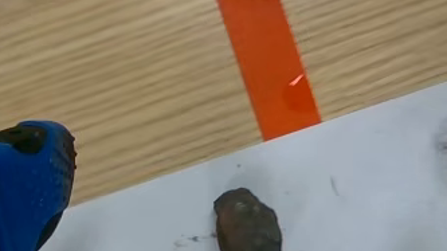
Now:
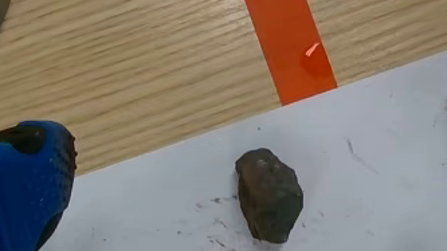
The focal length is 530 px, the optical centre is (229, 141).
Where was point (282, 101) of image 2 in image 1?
[264, 136]
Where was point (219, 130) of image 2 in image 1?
[198, 167]
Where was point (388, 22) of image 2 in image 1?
[376, 53]
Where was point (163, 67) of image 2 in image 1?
[139, 100]
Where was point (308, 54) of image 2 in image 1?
[291, 87]
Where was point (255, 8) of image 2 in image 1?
[237, 38]
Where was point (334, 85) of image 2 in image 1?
[318, 120]
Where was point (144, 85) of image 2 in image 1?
[120, 118]
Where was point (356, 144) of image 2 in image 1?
[339, 181]
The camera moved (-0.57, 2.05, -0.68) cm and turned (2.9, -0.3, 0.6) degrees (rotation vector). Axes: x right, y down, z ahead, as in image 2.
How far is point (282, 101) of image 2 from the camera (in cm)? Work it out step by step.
Same point in image 1: (264, 136)
Lens distortion: small
With the camera's turn undone = (264, 136) rotated by (-2.9, 0.3, -0.6) degrees = (267, 162)
Disparity in y = 162 - 101 = 61 px
Pixels from centre = 162 - 141 = 21 px
Depth = (focal length × move down - pixels from centre × move ahead) / disparity = (530 × 2.05 - 21 × (-0.68)) / 61 = (1086.5 - (-14.28)) / 61 = 1100.78 / 61 = 18.0 cm
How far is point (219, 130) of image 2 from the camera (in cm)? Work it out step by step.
Same point in image 1: (198, 167)
Lens distortion: small
With the camera's turn undone = (198, 167) rotated by (-2.9, 0.3, -0.6) degrees = (201, 194)
Disparity in y = 194 - 130 = 64 px
Pixels from centre = 194 - 141 = 53 px
Depth = (focal length × move down - pixels from centre × move ahead) / disparity = (530 × 2.05 - 53 × (-0.68)) / 64 = (1086.5 - (-36.04)) / 64 = 1122.54 / 64 = 17.5 cm
